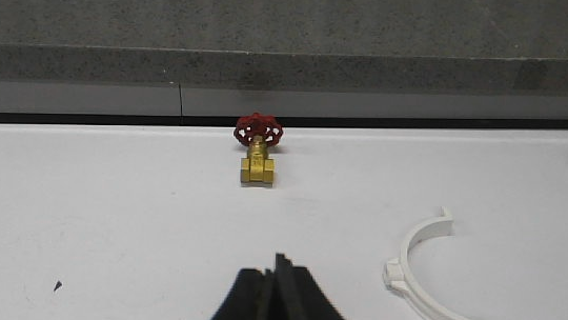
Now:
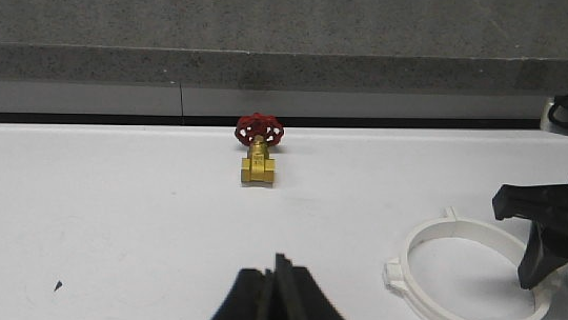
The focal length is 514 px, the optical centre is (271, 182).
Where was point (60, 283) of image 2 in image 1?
[60, 283]
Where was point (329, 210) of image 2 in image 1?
[329, 209]
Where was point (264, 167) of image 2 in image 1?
[263, 168]
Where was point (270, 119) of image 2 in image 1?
[270, 119]
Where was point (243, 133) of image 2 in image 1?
[242, 133]
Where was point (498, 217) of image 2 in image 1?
moved
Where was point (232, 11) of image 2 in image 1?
[232, 11]
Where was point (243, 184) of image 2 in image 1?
[242, 184]
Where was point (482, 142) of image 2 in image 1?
[481, 142]
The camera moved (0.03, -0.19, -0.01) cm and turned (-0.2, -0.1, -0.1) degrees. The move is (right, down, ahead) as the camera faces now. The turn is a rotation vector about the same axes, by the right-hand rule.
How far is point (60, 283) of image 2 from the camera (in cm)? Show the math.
Same point in image 1: (60, 283)
Lens distortion: small
Without the rotation = (60, 283) rotated by (0.2, 0.1, 0.1) degrees = (61, 281)
Parallax in y = 281 - 283 = -2 px, too small to triangulate
Depth by eye ≈ 42.2 cm
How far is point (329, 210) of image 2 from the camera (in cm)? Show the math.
Same point in image 1: (329, 209)
Lens distortion: small
Without the rotation = (329, 209) rotated by (0.2, 0.1, 0.1) degrees = (330, 207)
Parallax in y = 207 - 210 = -3 px, too small to triangulate
Depth by eye ≈ 50.4 cm
